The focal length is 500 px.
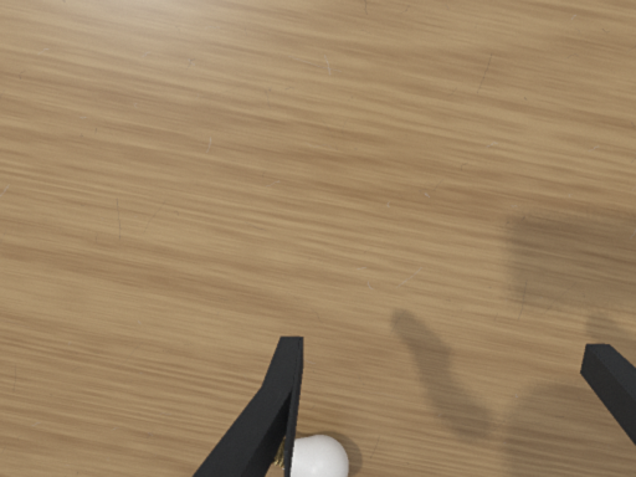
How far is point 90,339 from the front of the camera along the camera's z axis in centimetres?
24.4

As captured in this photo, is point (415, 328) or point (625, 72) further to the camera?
point (415, 328)

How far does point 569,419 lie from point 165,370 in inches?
7.90

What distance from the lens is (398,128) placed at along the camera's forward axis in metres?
0.206

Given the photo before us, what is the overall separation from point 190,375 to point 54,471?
101 millimetres

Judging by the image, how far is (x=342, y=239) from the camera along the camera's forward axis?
0.222m

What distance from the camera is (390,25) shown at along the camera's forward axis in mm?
194

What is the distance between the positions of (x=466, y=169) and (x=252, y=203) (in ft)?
0.302

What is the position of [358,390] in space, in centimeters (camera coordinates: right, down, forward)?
(2.0, 7.5, 24.7)

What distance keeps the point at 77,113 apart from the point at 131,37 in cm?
3.9

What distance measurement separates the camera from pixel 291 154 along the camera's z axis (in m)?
0.211

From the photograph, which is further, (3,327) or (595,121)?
(3,327)

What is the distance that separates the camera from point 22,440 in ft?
0.869

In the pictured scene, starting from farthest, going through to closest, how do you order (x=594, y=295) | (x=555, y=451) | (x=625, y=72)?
(x=555, y=451)
(x=594, y=295)
(x=625, y=72)

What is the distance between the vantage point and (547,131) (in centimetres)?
20.4

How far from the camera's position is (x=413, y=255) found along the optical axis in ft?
0.733

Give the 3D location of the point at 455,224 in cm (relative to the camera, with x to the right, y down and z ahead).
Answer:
(6.0, -0.6, 21.8)

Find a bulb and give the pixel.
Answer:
(316,457)
